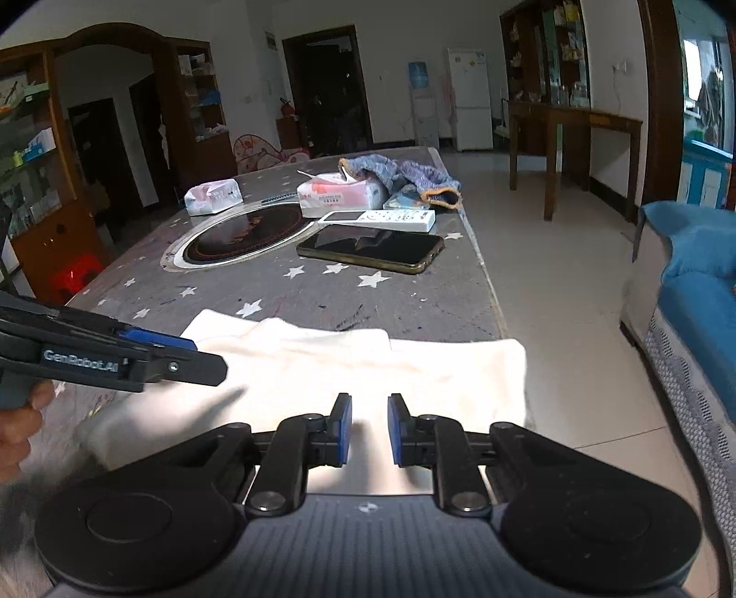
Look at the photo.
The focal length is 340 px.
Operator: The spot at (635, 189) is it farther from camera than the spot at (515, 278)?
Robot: yep
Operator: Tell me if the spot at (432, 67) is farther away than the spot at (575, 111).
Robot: yep
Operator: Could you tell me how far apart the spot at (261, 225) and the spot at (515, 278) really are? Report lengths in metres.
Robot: 1.30
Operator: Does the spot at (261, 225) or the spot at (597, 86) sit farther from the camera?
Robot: spot at (597, 86)
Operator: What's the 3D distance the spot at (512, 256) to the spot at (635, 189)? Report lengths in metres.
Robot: 1.27
